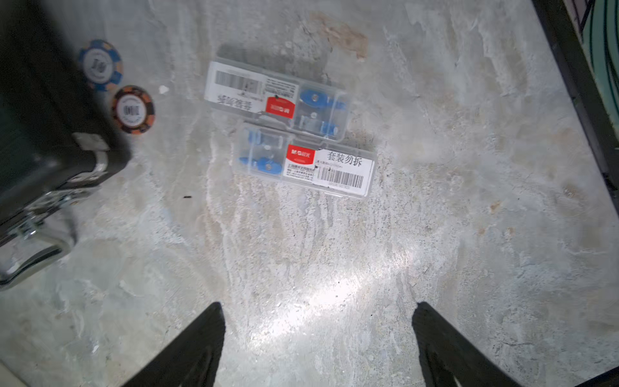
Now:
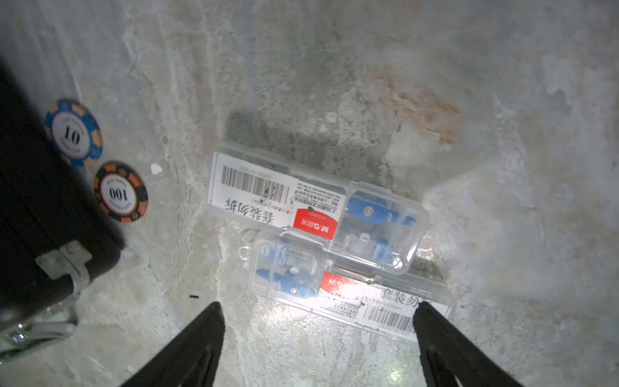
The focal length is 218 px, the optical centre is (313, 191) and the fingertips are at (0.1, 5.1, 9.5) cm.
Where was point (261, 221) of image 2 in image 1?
[243, 109]
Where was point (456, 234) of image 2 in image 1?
[375, 119]
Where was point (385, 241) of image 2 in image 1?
[327, 119]
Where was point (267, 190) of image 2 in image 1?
[247, 85]
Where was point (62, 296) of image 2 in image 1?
[88, 168]
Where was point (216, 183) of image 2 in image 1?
[211, 83]
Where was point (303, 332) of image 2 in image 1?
[277, 217]
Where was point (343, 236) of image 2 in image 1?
[299, 117]
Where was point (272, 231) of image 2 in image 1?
[250, 118]
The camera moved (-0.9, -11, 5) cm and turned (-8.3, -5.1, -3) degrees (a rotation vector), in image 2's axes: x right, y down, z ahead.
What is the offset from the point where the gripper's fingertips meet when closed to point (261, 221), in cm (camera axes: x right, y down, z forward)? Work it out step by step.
In image 1: (243, 109)
Lens distortion: small
Corrected for the turn = (243, 109) rotated by (8.3, 5.1, 3) degrees = (265, 70)
Shift in y = 70 − 221 = -151 px
Pixels from centre = 70 − 191 = -121 px
Depth = (focal length × move down − pixels from centre × move ahead) ÷ shift = (218 × (-11) − (-121) × 5) ÷ (-151) = (-2398 − (-605)) ÷ (-151) = -1793 ÷ (-151) = 11.9 cm
Right of the camera ≈ -2.9 cm
Down from the camera ≈ 1.5 cm
From the fingertips = (right, down, depth) − fingertips = (-2.9, 1.5, 11.9) − (0.1, 5.1, 9.5) = (-3.0, -3.6, 2.4) cm
Is that point where the fingertips would close? no
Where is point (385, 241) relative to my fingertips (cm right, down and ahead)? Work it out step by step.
In image 1: (327, 119)
Lens distortion: small
Corrected for the turn = (327, 119) rotated by (8.3, 5.1, 3) degrees = (353, 82)
Shift in y = 82 − 241 = -159 px
Pixels from centre = 82 − 191 = -109 px
Depth = (focal length × move down − pixels from centre × move ahead) ÷ shift = (218 × (-11) − (-109) × 5) ÷ (-159) = (-2398 − (-545)) ÷ (-159) = -1853 ÷ (-159) = 11.7 cm
Right of the camera ≈ 3.9 cm
Down from the camera ≈ 2.5 cm
From the fingertips = (right, down, depth) − fingertips = (3.9, 2.5, 11.7) − (0.1, 5.1, 9.5) = (3.8, -2.6, 2.2) cm
Is that point where the fingertips would close? no
